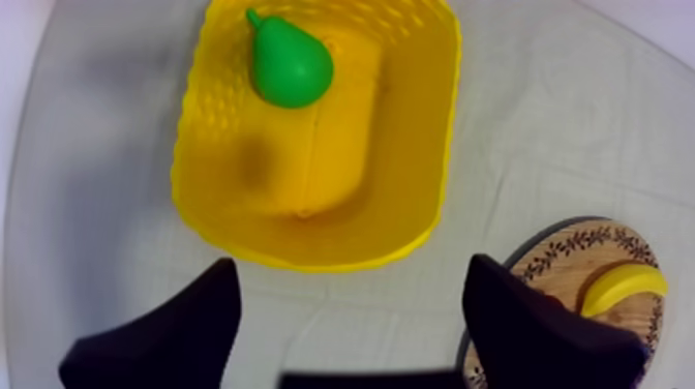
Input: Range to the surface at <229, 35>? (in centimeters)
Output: around 29.2 cm
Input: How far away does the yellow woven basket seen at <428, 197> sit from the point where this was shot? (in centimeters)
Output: around 29.0 cm
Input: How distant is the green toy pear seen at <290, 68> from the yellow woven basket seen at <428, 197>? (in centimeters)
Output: around 15.1 cm
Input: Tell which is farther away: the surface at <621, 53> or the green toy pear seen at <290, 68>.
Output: the surface at <621, 53>
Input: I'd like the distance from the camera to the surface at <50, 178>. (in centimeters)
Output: around 35.0 cm
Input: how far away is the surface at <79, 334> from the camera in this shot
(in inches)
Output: around 14.0 in
